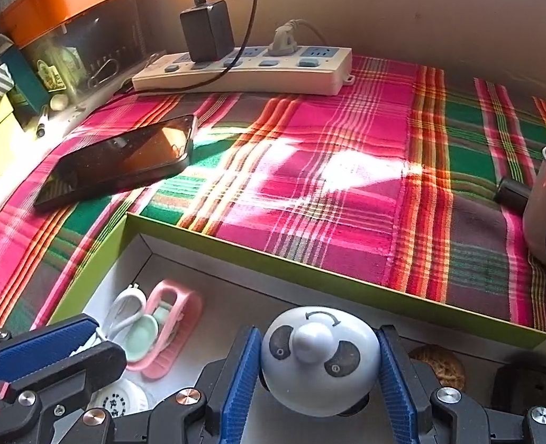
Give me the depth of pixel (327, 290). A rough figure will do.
Roughly 13 centimeters.

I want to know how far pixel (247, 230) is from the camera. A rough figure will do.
Roughly 19 centimeters.

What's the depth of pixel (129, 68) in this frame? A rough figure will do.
The camera is 48 centimeters from pixel (129, 68).

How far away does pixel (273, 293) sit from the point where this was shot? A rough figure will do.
15 centimeters.

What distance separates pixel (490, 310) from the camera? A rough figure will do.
Pixel (490, 310) sits about 13 centimeters away.

